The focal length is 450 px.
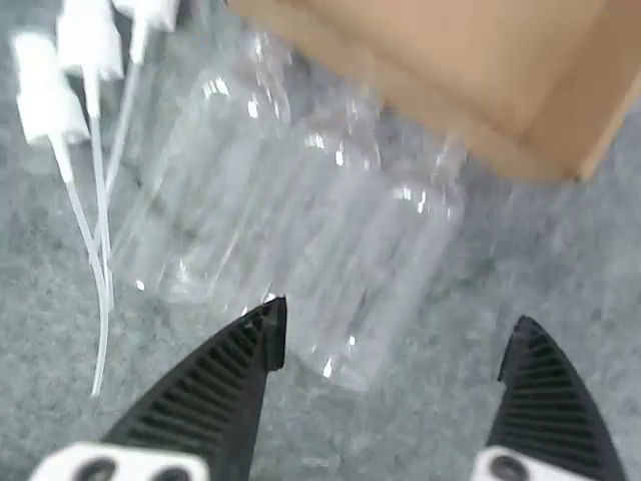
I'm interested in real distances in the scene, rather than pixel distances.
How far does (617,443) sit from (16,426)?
0.295 metres

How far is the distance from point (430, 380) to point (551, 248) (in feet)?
0.282

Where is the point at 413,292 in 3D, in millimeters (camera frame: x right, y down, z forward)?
(39, 24, 215)

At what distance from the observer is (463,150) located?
20.7 cm

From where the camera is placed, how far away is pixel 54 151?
198 millimetres

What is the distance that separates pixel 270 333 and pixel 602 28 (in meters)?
0.197

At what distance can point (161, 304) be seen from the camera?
0.684 feet

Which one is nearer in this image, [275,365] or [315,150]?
[275,365]

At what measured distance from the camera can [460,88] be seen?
0.698ft

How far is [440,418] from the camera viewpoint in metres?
0.225

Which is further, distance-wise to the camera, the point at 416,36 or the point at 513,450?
the point at 416,36

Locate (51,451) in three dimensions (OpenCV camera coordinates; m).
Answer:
(-0.131, 0.099, 0.212)

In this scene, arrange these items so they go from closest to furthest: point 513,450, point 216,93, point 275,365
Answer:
1. point 513,450
2. point 275,365
3. point 216,93

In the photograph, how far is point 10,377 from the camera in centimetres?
20.6

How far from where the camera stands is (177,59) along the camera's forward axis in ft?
0.648

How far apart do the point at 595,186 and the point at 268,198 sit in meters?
0.156

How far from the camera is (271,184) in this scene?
205mm

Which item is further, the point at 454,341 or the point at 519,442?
the point at 454,341

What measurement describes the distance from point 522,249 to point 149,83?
0.608 feet

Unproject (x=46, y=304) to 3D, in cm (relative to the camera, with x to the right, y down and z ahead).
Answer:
(-12.8, 2.8, 20.5)

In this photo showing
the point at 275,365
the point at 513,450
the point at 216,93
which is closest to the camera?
the point at 513,450

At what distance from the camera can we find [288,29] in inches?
6.98

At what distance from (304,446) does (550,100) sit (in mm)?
200
